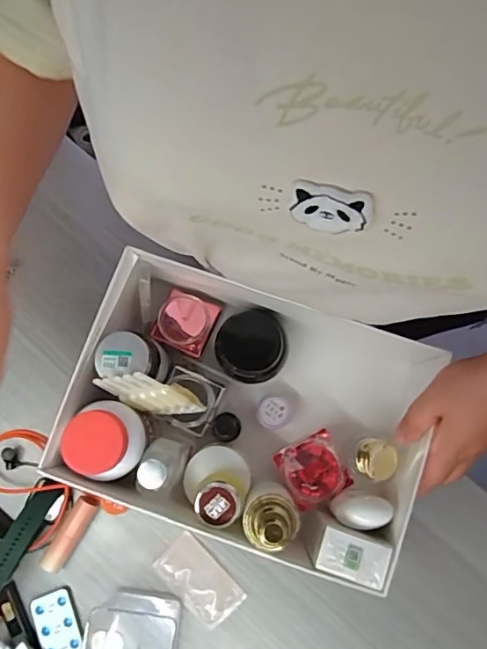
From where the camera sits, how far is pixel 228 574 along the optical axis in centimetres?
50.7

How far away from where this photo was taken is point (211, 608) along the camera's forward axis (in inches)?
19.41

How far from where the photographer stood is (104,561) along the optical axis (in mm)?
513

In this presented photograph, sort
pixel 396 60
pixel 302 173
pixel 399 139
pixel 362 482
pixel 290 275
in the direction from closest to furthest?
pixel 396 60, pixel 399 139, pixel 302 173, pixel 290 275, pixel 362 482

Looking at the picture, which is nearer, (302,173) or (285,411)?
(302,173)

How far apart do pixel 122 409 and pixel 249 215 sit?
0.774 feet

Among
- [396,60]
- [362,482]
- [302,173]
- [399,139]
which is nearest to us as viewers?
[396,60]

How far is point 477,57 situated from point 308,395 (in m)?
0.378

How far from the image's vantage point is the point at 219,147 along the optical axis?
0.249m

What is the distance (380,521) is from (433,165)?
0.302 m

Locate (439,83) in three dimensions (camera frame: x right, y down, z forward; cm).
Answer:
(7.8, -9.6, 20.6)

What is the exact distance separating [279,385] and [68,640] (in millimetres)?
318

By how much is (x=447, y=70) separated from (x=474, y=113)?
0.072ft

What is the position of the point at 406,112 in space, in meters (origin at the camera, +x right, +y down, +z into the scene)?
(0.069, -0.090, 0.218)

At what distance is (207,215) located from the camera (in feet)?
0.989

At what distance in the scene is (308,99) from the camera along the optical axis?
22.3 centimetres

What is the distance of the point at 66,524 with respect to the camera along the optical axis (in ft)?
1.655

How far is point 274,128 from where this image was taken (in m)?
0.236

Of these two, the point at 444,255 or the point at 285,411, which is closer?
the point at 444,255

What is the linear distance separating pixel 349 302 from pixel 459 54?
0.662ft

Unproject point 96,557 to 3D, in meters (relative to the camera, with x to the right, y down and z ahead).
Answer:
(-0.147, 0.233, 0.513)

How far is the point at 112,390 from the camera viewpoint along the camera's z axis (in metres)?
0.440

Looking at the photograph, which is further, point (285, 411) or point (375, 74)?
point (285, 411)
